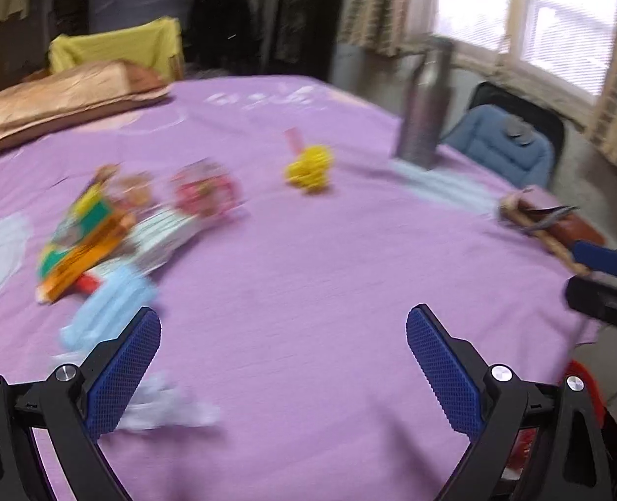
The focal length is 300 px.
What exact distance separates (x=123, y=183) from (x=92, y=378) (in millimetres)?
260

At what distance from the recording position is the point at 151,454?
0.403 feet

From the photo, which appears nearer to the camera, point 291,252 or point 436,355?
point 436,355

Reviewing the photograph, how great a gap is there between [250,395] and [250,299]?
0.08 m

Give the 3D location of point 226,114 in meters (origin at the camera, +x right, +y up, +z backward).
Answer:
(-0.151, 0.254, -0.514)

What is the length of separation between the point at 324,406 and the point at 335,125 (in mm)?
498

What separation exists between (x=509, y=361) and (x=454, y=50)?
40.7 centimetres

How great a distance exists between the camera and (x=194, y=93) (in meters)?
0.63

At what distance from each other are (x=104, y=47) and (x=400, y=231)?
1328mm

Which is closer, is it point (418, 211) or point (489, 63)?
point (418, 211)

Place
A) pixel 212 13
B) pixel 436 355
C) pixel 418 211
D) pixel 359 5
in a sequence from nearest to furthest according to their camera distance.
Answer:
1. pixel 436 355
2. pixel 418 211
3. pixel 359 5
4. pixel 212 13

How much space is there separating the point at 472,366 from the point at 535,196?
15.38 inches

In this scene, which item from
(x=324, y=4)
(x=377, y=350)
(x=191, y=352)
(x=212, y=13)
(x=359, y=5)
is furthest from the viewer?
(x=212, y=13)

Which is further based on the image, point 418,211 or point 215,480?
point 418,211

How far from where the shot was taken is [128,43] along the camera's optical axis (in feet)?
2.89

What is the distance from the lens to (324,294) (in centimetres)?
23.6

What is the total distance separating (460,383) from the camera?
0.07 meters

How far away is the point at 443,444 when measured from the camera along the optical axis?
14.4 centimetres

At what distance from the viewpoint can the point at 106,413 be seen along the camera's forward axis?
61 millimetres

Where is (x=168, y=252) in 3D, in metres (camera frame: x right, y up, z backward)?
(-0.112, -0.003, -0.226)

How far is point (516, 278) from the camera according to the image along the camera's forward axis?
0.27 metres

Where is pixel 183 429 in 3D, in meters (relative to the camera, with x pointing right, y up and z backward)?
(-0.068, -0.104, -0.140)

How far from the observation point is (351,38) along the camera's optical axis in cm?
124.6
